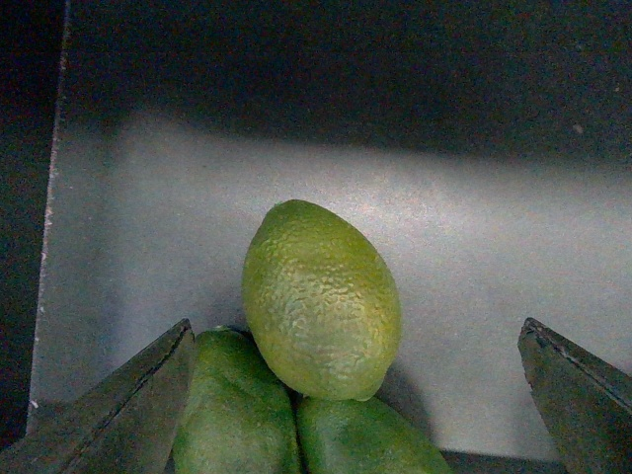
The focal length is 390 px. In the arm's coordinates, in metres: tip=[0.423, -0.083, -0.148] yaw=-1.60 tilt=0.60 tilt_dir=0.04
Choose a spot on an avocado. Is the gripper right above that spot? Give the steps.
Avocado: at (321, 297)
Where the gripper would land: (343, 313)
Error right in the picture: about -0.008 m
Error up in the picture: about 0.006 m
Picture right, in the arm's axes = (cos(yaw), sin(yaw)) = (cos(-1.60), sin(-1.60)) = (-0.029, -1.000)
Picture up, in the arm's axes = (-sin(yaw), cos(yaw)) = (1.000, -0.029)
Move = error right * picture right + error up * picture up = -0.008 * (-0.029, -1.000) + 0.006 * (1.000, -0.029) = (0.006, 0.008) m
Goal = tip + move = (0.423, -0.083) + (0.006, 0.008) = (0.429, -0.075) m
Length of the move = sqrt(0.006^2 + 0.008^2) = 0.010 m
Lined up (within 0.02 m)? 0.010 < 0.02, so yes
